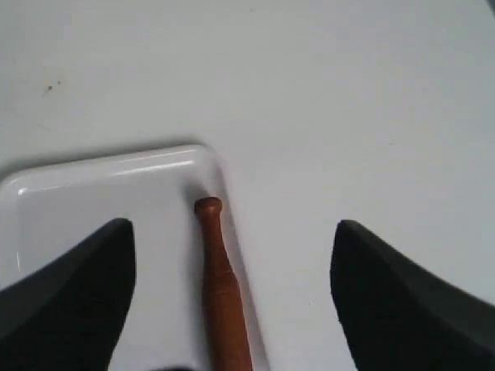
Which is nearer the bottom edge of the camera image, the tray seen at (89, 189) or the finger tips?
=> The finger tips.
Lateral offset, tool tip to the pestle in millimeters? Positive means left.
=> 6
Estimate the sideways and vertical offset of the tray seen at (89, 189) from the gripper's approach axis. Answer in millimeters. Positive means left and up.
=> [118, -76]
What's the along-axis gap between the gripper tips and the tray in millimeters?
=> 220
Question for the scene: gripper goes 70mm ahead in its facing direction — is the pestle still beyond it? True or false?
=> True.
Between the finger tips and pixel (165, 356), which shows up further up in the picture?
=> The finger tips.
